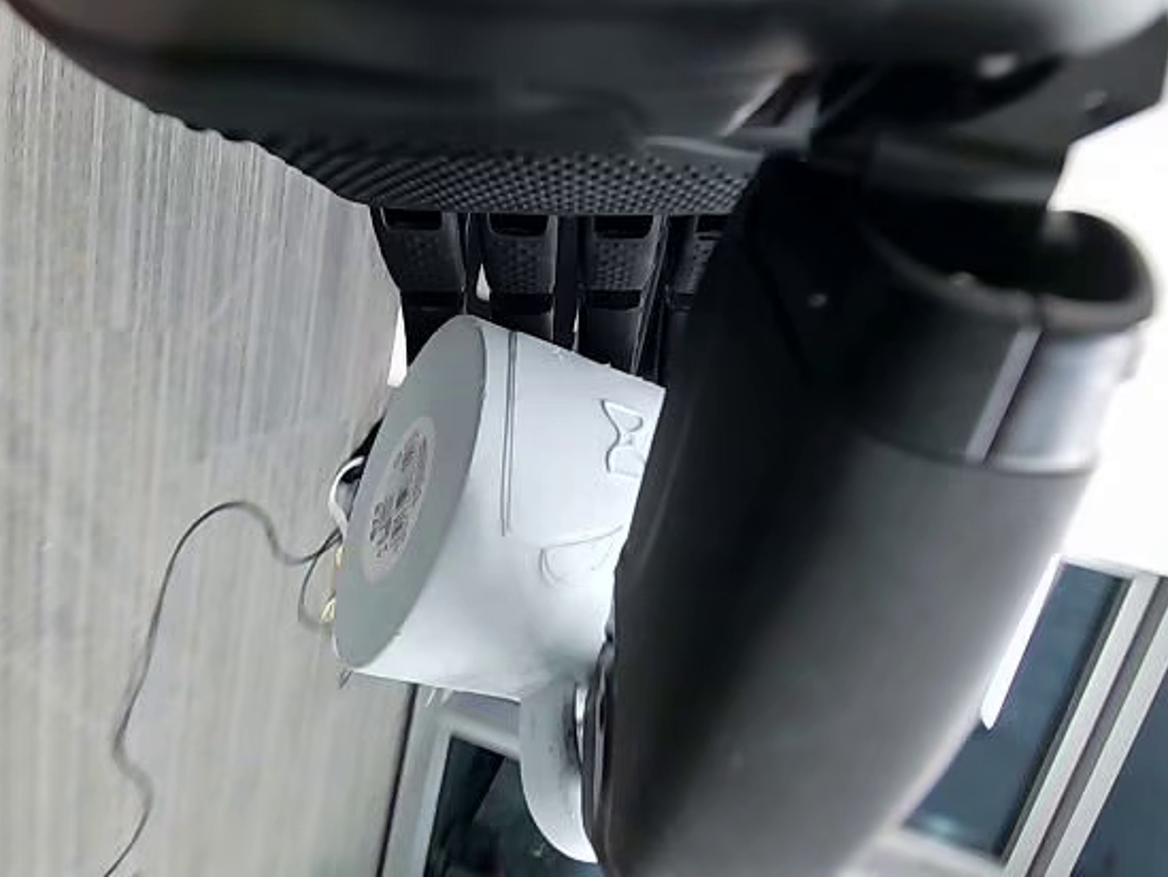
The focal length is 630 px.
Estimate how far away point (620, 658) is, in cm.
6.8
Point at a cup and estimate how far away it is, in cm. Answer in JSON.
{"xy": [484, 518], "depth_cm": 9.9}
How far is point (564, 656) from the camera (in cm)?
10.4
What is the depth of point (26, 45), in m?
0.675
